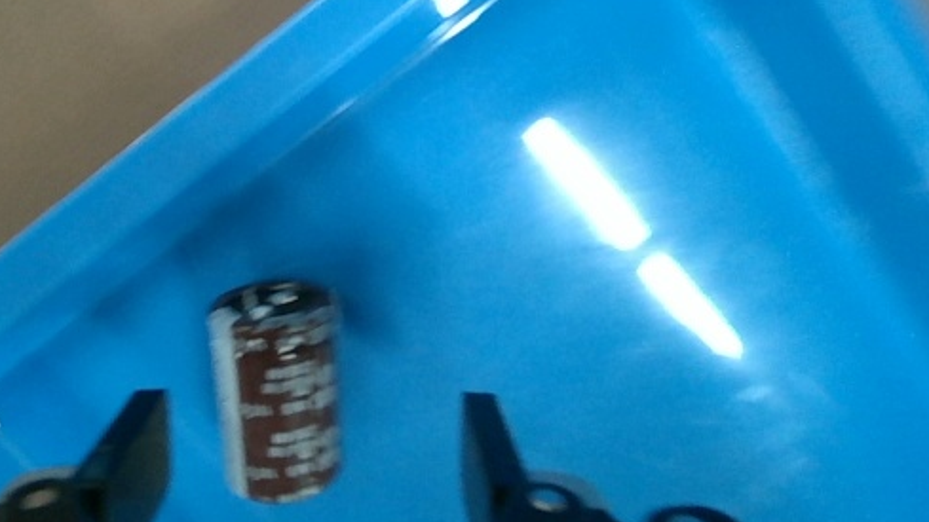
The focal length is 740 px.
What's the overall length of the small dark-brown can-shaped capacitor?
0.053 m
For my lab report, what is the width of the small dark-brown can-shaped capacitor?
0.028 m
Let me know the depth of the small dark-brown can-shaped capacitor.
0.173 m
